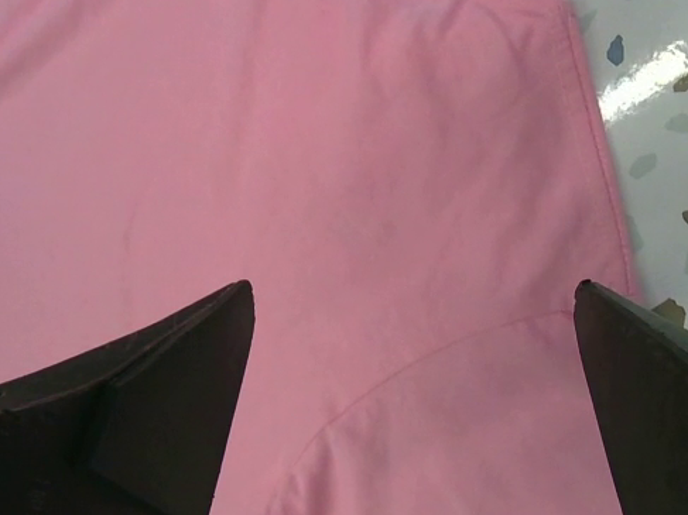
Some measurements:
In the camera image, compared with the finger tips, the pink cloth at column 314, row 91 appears higher.
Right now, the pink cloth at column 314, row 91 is 6 in from the gripper tips.
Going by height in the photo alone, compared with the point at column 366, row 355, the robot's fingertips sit higher.
